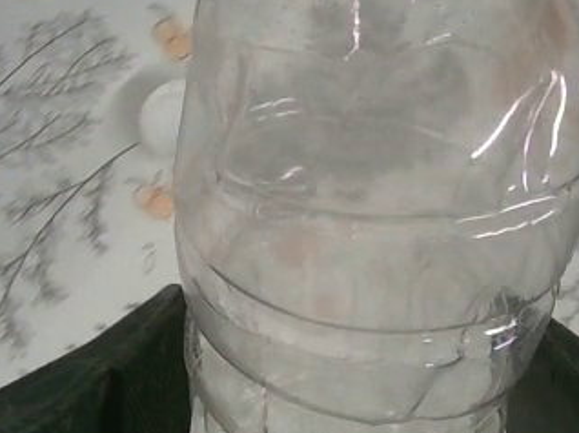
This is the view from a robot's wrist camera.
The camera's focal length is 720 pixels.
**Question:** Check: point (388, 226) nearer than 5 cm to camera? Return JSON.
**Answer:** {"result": false}

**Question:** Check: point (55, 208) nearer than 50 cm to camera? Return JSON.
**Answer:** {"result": true}

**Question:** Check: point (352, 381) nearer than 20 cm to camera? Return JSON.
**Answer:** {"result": true}

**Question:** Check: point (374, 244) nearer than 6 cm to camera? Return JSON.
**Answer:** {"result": false}

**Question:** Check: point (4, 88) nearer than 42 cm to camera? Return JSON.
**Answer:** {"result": true}

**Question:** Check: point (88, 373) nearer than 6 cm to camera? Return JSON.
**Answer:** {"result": false}

